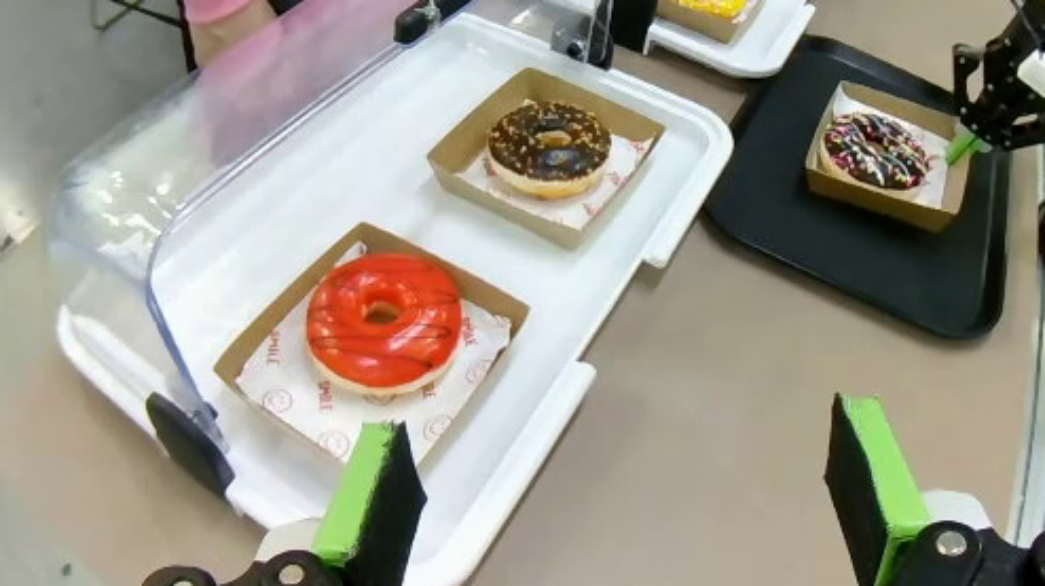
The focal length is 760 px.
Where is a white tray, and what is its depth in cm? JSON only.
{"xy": [352, 166], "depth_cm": 55.7}
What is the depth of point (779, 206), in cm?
59.3
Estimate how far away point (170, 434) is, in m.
0.34
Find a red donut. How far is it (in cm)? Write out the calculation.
Pixel: (383, 314)
Edges: (307, 324), (460, 324)
Size in the image = 460 - 307 = 153 px
Real size ≈ 8.9 cm
Distance = focal length · real size / size in the image = 760 · 8.9 / 153 = 44.2 cm
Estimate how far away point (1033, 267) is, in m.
0.59
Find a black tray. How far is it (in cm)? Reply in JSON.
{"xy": [940, 280], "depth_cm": 56.1}
